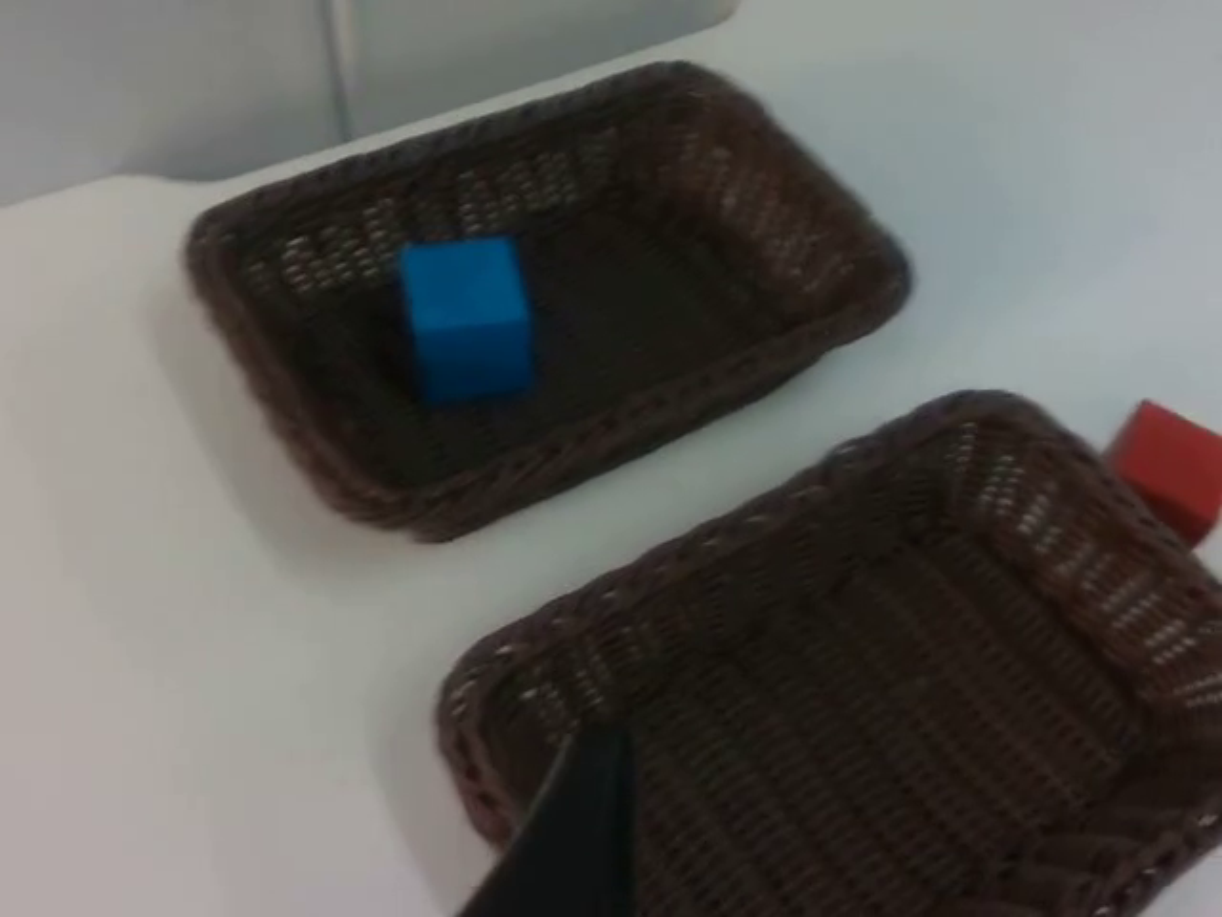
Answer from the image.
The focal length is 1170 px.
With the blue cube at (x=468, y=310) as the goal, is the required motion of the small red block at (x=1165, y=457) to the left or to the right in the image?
left
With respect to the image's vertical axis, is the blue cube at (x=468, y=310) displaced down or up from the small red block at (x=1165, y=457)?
up
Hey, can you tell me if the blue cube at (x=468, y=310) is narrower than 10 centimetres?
Yep.
